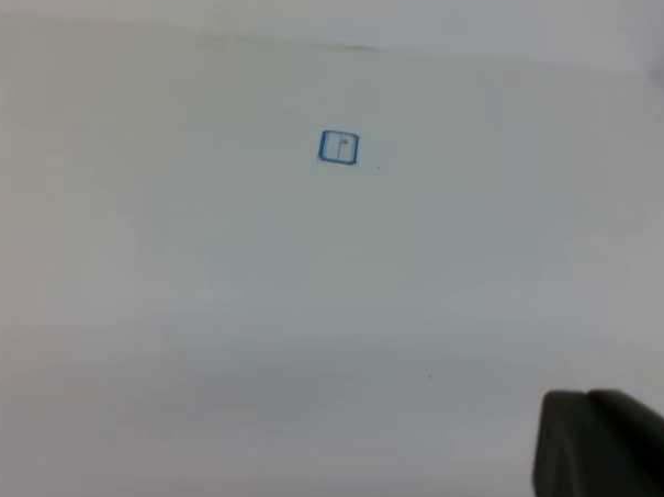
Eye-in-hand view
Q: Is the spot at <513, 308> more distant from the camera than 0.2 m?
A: Yes
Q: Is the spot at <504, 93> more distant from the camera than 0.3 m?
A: Yes
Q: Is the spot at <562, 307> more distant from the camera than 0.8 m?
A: No
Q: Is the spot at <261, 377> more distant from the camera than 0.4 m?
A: No
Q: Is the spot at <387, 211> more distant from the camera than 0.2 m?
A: Yes
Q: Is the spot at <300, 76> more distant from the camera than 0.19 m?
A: Yes
